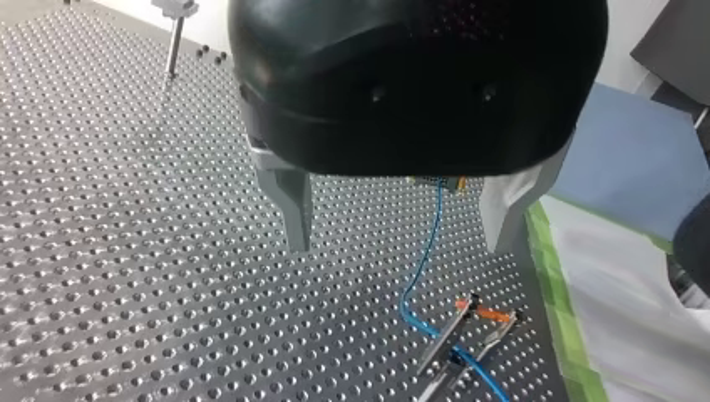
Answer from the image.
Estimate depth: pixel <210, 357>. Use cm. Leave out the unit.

37.4

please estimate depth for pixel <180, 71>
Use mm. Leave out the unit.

735

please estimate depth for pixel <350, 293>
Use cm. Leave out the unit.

48.7

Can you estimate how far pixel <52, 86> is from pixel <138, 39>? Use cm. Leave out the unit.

22.2

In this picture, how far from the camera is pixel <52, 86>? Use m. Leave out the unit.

0.578

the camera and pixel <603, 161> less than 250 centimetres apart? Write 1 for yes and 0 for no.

1

